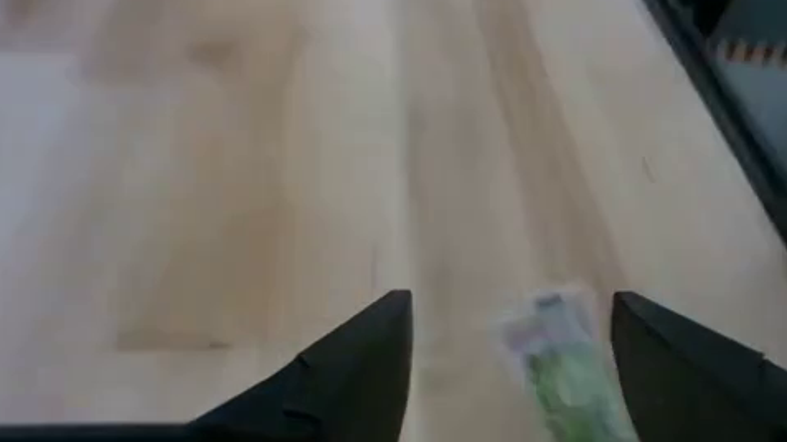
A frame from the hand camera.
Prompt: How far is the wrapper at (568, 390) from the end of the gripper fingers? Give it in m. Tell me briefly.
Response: Measured from the fingertips, the wrapper at (568, 390) is 0.061 metres away.

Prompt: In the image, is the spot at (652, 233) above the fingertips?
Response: Yes.

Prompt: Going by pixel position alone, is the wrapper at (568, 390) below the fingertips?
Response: Yes.

